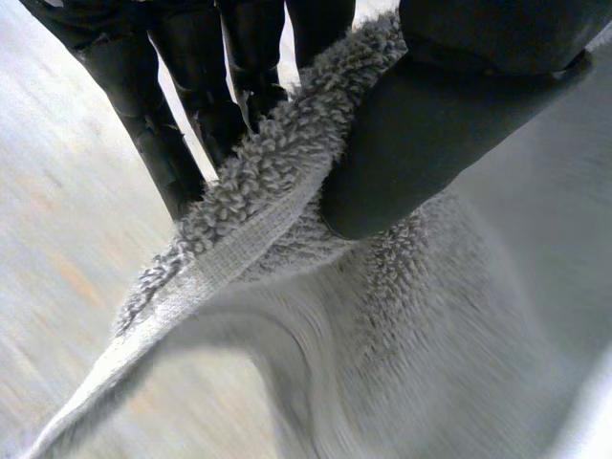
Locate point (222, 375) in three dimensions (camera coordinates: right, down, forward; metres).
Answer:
(-0.115, 0.194, 0.508)

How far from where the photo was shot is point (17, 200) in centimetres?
56.7

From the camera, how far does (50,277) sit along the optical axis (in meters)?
0.534

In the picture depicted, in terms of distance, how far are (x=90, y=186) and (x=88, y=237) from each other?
0.080 metres

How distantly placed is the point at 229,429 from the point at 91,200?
39.1 centimetres

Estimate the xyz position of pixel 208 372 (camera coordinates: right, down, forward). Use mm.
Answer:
(-133, 190, 509)

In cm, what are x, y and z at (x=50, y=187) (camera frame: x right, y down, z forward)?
(-39.6, -6.9, 57.4)

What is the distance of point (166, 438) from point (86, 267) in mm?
263

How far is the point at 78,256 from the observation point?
0.544 metres

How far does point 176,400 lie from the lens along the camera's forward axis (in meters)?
0.499

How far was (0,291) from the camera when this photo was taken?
53.5 centimetres

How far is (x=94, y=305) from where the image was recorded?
52.6cm

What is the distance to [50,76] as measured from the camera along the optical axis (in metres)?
0.614

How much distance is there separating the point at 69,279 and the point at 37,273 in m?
0.049

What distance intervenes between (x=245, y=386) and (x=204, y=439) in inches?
3.27

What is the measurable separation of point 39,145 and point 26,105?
0.254 ft

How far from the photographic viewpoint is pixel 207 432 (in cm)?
49.1

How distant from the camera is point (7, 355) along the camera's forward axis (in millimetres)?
515
